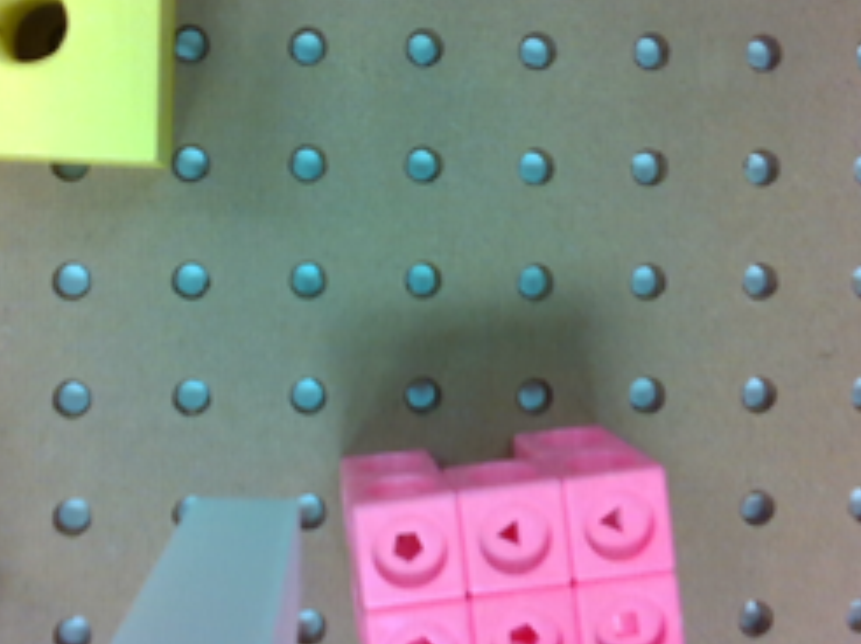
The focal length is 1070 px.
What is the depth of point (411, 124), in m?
0.235
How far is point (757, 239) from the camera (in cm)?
24.2
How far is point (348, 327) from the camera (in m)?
0.236
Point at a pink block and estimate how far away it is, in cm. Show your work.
Location: (512, 509)
Edge pixels: (501, 464), (520, 588)
Apparent span = sqrt((520 - 501)^2 + (588 - 464)^2) = 125 px
Actual span ≈ 2.4 cm
Depth = focal length * actual span / apparent span = 1070 * 2.4 / 125 = 20.5 cm
